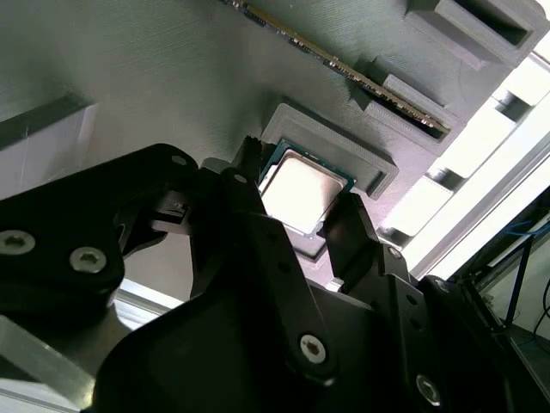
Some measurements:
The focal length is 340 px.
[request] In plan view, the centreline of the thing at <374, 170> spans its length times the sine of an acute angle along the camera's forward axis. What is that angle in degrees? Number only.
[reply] 28
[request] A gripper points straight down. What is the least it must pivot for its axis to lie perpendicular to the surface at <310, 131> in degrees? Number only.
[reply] 7
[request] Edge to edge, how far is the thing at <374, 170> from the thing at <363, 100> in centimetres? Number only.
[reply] 1.1
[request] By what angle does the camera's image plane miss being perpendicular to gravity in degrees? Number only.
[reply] 34
